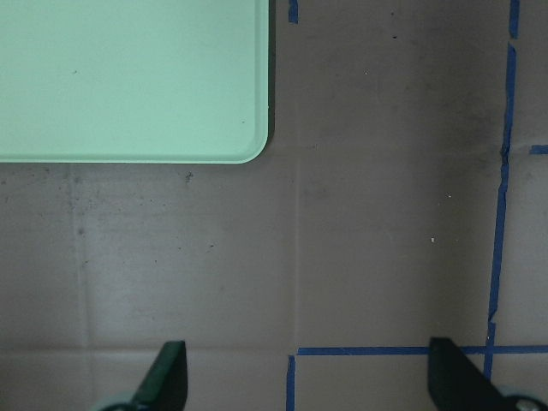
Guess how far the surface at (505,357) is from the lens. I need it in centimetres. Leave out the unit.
47.5

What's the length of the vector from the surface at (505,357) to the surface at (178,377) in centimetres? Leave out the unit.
47.6

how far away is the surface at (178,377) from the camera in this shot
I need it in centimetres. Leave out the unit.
13.5

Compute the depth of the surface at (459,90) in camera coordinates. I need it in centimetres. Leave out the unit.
43.0

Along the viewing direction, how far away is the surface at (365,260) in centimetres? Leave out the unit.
45.6

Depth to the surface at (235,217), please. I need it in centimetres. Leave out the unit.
44.7

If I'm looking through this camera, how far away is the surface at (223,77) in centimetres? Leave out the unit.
42.5

